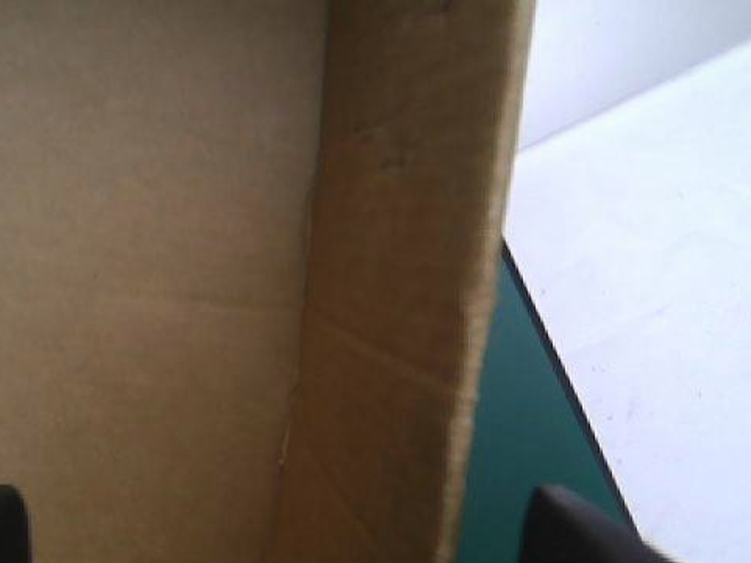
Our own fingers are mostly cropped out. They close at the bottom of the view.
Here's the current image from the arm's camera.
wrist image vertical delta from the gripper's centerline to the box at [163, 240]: up 0.03 metres
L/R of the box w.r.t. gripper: left
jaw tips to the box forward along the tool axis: 0.09 metres
